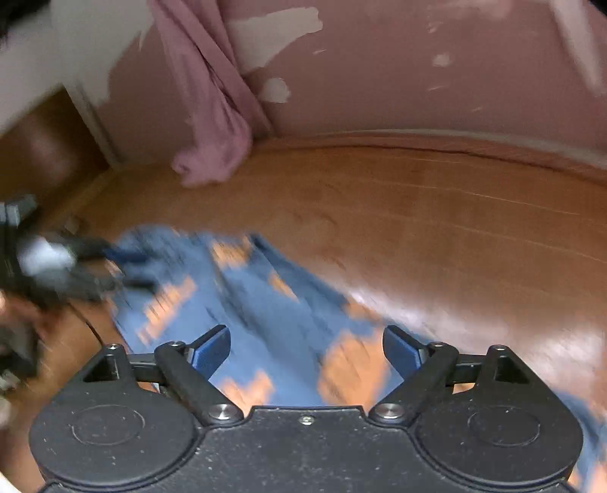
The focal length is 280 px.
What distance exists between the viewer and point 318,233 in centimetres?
32.0

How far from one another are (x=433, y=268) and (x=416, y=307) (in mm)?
45

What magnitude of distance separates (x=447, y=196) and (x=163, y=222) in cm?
46.5

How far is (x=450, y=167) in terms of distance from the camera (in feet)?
1.074

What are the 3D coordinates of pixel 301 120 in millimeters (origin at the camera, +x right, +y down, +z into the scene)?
(-13, -299, 549)

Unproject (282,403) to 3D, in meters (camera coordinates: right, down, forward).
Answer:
(-0.019, 0.109, 0.198)

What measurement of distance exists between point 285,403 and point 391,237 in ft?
0.617

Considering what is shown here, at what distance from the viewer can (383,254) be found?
270mm

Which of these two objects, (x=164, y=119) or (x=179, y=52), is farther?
(x=164, y=119)

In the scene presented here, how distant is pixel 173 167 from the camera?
65.6 centimetres

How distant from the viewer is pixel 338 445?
0.044 m

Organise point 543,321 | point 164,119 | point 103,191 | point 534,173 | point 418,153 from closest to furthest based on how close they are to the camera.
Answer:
point 543,321 → point 534,173 → point 418,153 → point 164,119 → point 103,191

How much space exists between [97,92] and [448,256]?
1417 millimetres

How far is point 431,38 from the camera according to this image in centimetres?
30.0

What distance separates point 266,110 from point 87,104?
44.49 inches

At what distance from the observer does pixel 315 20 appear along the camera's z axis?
36.2 cm

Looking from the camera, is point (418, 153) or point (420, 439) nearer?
point (420, 439)

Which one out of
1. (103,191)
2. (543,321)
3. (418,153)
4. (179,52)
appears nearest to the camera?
(543,321)

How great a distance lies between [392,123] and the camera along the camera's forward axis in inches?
17.78

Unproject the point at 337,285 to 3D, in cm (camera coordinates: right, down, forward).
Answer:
(2.8, 2.2, 26.2)

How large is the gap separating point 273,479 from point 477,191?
13.54 inches

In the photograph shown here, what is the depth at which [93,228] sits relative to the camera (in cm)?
63.6

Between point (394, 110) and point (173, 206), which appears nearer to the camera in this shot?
point (394, 110)
